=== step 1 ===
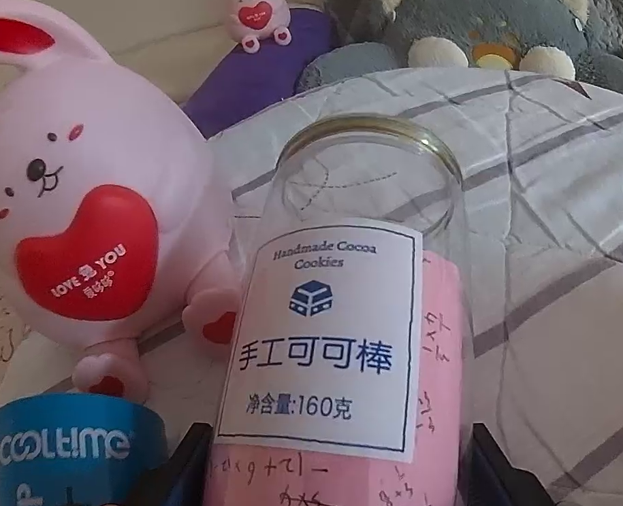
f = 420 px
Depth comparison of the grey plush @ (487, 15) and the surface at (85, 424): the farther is the grey plush @ (487, 15).
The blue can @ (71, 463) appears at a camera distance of 9 cm.
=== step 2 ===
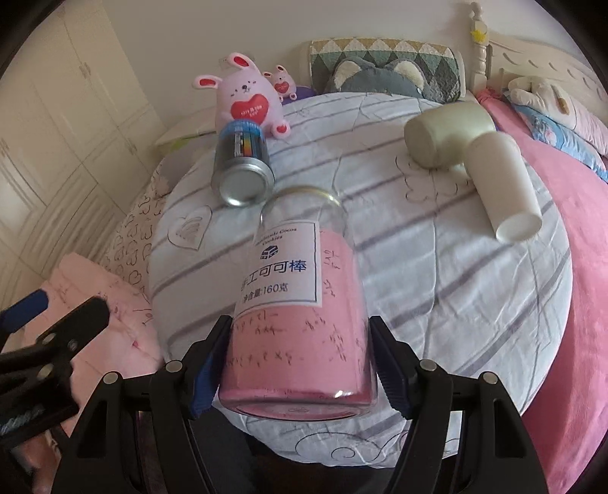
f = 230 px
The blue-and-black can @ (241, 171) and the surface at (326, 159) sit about 11 cm from each other.
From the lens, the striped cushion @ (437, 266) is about 16 cm away.
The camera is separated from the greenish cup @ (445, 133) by 19 cm.
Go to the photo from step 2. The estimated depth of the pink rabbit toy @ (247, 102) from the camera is 29 cm.
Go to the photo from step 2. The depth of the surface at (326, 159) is 27 cm.
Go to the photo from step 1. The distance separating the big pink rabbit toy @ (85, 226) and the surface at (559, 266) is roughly 18 cm.
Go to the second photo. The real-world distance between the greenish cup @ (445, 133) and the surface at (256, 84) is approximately 27 cm.
